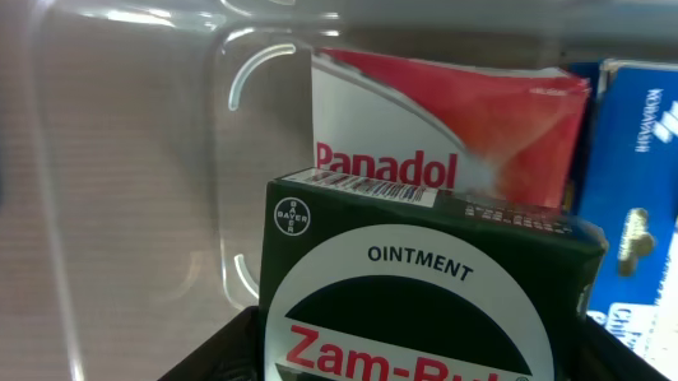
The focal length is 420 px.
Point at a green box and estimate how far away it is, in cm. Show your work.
Location: (426, 282)
Endpoints: (261, 286), (584, 313)
Span in pixels = √((584 − 261)² + (313 − 286)²) = 324 px
Actual span ≈ 5.8 cm
Distance = focal length × actual span / span in pixels = 420 × 5.8 / 324 = 7.5 cm
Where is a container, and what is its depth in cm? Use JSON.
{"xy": [152, 41], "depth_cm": 13.8}
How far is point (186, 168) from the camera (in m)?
0.149
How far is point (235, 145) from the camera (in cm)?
14.6
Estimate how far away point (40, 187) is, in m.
0.153
